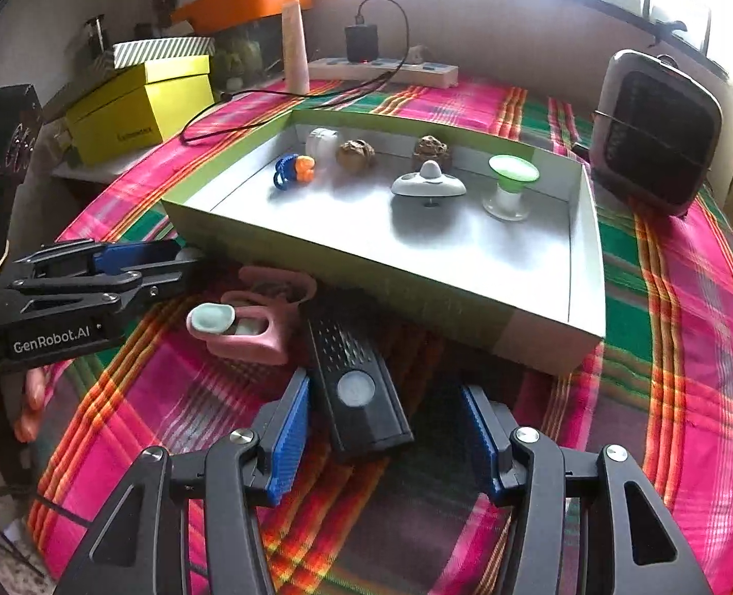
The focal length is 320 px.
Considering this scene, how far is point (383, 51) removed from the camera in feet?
1.572

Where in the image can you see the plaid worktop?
(693, 361)

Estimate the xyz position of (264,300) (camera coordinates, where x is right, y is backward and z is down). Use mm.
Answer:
(-46, -137, 1)

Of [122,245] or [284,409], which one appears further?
[122,245]

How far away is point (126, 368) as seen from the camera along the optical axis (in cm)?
13.6

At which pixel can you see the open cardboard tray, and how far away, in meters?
(586,258), 0.129 meters

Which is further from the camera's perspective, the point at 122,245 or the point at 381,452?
the point at 122,245

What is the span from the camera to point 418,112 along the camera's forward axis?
11.67 inches

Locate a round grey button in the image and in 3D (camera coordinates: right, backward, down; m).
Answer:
(357, 387), at (-0.003, -0.104, 0.030)

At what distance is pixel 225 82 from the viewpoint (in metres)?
0.463

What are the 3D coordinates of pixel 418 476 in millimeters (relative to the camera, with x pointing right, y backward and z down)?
(18, -103, 66)

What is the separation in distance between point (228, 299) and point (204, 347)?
0.093ft

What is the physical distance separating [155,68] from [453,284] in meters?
0.471

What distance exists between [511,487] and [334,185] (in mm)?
203

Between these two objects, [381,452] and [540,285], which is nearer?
[381,452]

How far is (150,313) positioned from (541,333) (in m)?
0.201

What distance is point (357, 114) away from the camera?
0.721 ft

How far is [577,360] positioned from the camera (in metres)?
0.105

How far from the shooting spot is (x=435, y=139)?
19.2 centimetres

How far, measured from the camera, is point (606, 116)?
6.82 inches
